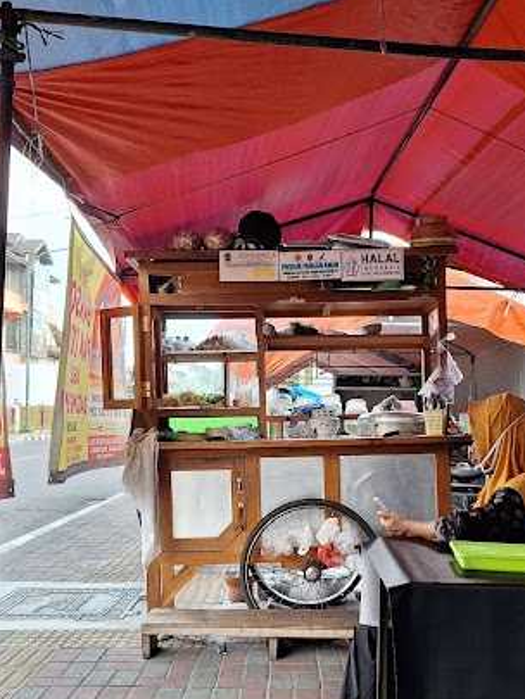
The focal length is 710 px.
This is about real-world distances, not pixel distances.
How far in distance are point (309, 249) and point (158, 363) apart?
134 centimetres

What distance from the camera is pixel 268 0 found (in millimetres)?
2926

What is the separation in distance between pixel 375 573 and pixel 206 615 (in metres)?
2.12

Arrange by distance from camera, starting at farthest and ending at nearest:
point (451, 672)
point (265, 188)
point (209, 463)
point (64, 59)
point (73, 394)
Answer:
point (265, 188)
point (209, 463)
point (73, 394)
point (64, 59)
point (451, 672)

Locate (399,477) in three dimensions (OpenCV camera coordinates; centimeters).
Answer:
(94, 87, 475)

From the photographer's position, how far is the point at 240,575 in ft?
15.5

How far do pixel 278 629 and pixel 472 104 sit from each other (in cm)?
348

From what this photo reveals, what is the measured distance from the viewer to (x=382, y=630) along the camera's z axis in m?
2.31

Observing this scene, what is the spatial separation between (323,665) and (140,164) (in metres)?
3.04

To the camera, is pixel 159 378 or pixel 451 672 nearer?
pixel 451 672

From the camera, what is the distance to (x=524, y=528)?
8.32ft

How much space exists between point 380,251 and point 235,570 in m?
2.63

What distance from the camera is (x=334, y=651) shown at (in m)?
4.33

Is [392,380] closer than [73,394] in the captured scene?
No

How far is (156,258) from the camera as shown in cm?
494

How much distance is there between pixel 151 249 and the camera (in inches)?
208

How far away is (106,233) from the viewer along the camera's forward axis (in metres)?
5.15

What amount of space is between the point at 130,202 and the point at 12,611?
10.4 feet

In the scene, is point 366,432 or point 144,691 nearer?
point 144,691

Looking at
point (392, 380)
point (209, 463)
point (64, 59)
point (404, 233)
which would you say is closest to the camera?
point (64, 59)

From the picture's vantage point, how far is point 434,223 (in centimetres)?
497

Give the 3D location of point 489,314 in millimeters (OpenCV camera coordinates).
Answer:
(2804, -418, 8726)

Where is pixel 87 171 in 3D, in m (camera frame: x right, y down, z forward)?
(-0.93, -0.94, 4.00)
